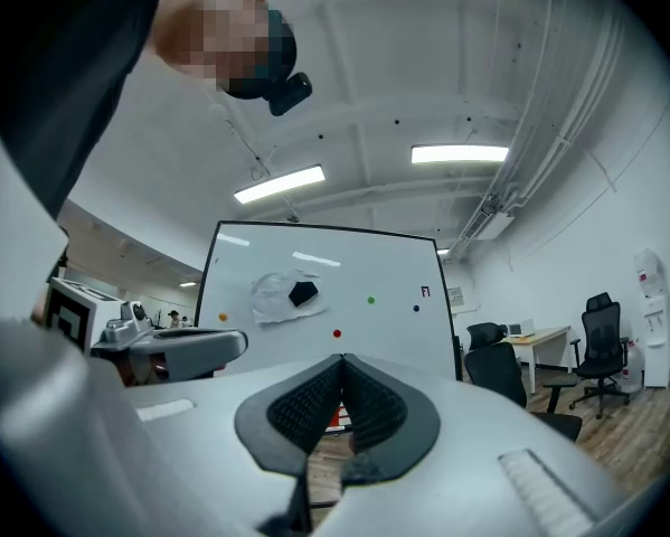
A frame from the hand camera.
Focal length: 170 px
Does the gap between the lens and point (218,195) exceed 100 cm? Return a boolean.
True
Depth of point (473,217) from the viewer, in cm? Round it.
262 cm
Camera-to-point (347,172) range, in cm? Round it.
268 cm
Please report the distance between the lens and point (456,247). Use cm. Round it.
411 cm
